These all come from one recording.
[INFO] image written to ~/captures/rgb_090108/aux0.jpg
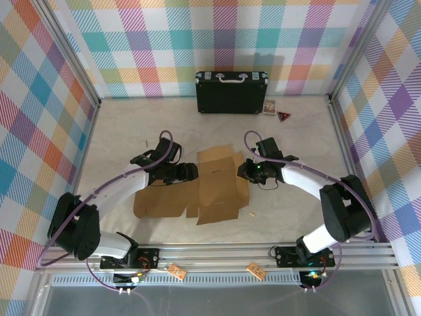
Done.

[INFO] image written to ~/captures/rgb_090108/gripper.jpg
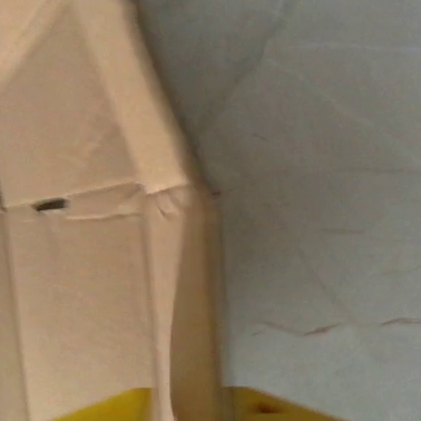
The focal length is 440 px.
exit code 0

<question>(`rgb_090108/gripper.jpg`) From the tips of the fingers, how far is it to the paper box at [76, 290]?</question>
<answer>About 10.5 centimetres.</answer>
